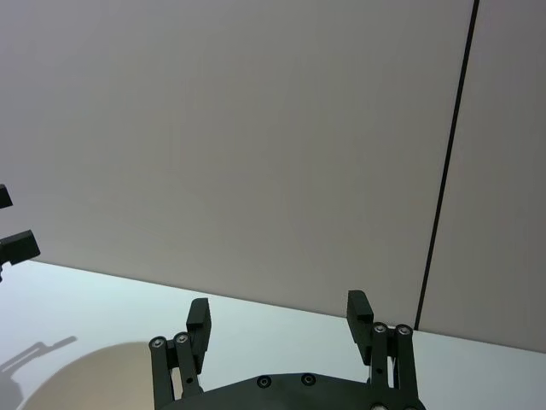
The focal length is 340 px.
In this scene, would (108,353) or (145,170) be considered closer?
(108,353)

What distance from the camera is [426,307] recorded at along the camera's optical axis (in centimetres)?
41.4

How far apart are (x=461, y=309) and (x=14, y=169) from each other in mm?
641

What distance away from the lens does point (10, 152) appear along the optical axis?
0.48 metres

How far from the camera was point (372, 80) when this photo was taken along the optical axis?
1.072ft

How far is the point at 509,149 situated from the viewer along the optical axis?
0.31 meters

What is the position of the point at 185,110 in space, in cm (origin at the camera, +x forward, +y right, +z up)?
(38.8, -10.3, 11.0)

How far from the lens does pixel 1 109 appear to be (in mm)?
449

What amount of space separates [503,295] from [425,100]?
0.800 feet

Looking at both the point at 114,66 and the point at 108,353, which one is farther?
the point at 114,66

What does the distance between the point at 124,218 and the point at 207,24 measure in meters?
0.29

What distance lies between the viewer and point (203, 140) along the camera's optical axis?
0.40 meters

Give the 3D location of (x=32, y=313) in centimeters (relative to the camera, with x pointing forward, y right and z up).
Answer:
(43.1, -31.4, -14.0)

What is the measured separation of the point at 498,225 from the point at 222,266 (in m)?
0.34

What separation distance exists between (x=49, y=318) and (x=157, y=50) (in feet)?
1.18

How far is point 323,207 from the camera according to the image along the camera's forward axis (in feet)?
1.27

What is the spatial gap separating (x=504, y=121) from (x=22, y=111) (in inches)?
22.46

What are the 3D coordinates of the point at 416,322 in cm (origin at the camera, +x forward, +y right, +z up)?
(42.3, 18.0, -14.9)

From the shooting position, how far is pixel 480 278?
1.241ft

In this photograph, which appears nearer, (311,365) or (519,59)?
(519,59)

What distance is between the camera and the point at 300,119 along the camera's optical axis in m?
0.36
